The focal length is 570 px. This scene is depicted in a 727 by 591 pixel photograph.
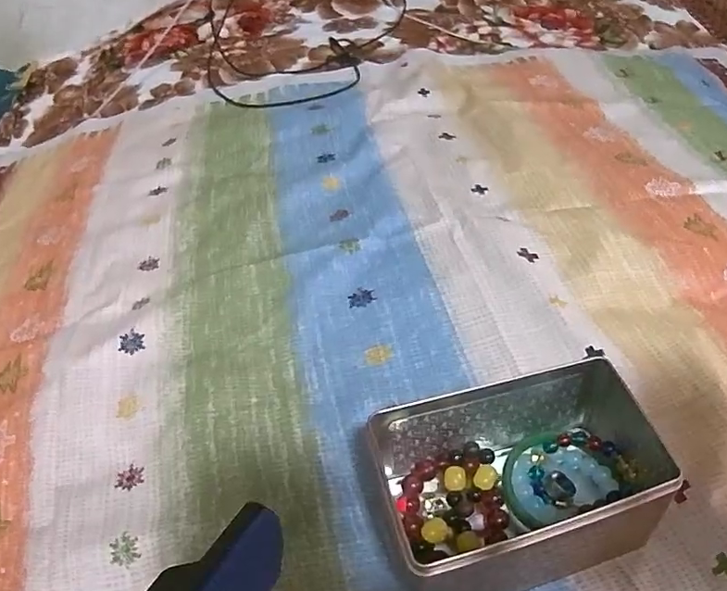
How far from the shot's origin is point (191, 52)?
0.88 m

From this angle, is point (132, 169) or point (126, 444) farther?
point (132, 169)

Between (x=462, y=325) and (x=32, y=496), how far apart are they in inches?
13.39

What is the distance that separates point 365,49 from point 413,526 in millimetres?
744

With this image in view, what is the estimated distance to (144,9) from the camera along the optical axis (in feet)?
3.03

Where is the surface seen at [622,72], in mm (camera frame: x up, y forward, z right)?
(352, 758, 374)

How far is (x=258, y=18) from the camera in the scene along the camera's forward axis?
93.0 centimetres

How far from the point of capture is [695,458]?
0.30m

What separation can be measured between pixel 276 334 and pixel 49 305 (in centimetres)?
24.6

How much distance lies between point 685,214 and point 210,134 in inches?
21.86

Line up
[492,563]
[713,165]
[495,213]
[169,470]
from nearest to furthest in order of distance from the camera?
[492,563] < [169,470] < [495,213] < [713,165]

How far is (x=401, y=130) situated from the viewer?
25.20 inches

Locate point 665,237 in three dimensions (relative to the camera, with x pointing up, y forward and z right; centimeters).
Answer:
(5.8, 46.4, 27.0)

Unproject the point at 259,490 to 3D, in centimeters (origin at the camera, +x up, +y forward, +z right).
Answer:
(-11.3, 32.5, -6.6)

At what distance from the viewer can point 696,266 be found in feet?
1.43

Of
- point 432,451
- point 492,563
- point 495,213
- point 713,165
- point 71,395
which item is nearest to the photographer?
point 492,563

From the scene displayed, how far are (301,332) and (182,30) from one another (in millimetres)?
768

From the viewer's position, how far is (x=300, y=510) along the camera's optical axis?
31.3 cm

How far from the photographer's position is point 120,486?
337 mm

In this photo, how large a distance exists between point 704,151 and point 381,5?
1.970 ft

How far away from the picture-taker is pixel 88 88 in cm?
83.3

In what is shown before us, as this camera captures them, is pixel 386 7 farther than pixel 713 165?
Yes

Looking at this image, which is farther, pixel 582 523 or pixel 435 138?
pixel 435 138
